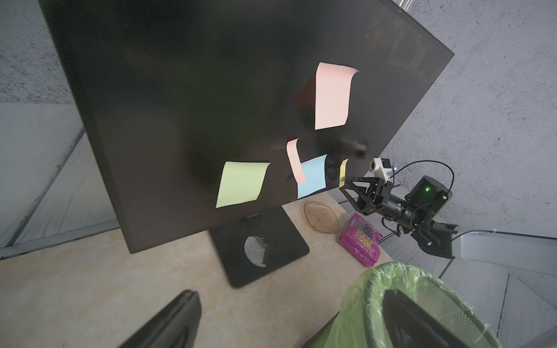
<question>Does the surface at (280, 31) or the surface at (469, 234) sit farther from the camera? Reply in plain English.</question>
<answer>Seen from the camera, of the surface at (280, 31) and the surface at (469, 234) the further one is the surface at (469, 234).</answer>
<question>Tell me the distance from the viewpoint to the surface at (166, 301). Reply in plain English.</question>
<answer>Seen from the camera, the surface at (166, 301) lies at a depth of 36.8 cm.</answer>
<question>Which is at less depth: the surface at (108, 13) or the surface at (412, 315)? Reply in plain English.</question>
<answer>When the surface at (108, 13) and the surface at (412, 315) are compared by distance to the camera, the closer is the surface at (412, 315).</answer>
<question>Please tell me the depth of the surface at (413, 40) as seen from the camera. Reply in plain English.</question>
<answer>From where the picture was taken, the surface at (413, 40) is about 30.9 cm away.</answer>
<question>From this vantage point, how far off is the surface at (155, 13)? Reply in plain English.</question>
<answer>The estimated depth of the surface at (155, 13) from the camera is 13.5 cm.</answer>
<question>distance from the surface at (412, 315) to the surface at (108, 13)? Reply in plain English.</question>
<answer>Going straight from the surface at (412, 315) to the surface at (108, 13) covers 22.2 cm.</answer>
